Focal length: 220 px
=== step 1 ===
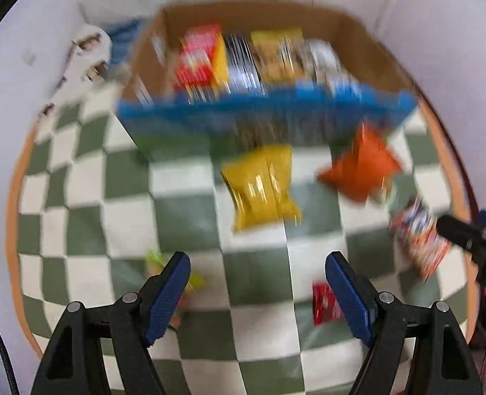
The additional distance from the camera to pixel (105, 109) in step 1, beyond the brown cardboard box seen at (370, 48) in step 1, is 4.9 centimetres.
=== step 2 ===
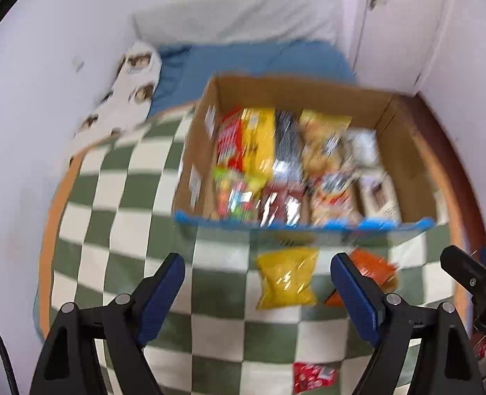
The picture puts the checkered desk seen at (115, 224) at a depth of 32.7 centimetres.
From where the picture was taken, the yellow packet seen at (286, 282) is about 25.3 centimetres away.
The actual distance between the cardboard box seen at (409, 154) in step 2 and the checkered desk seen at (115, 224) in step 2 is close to 51.3 centimetres.
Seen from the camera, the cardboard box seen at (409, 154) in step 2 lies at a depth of 26.9 centimetres.
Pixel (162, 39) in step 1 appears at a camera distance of 26.6 centimetres.
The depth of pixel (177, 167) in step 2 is 35.5 centimetres.
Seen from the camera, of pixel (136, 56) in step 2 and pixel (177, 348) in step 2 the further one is pixel (136, 56) in step 2.
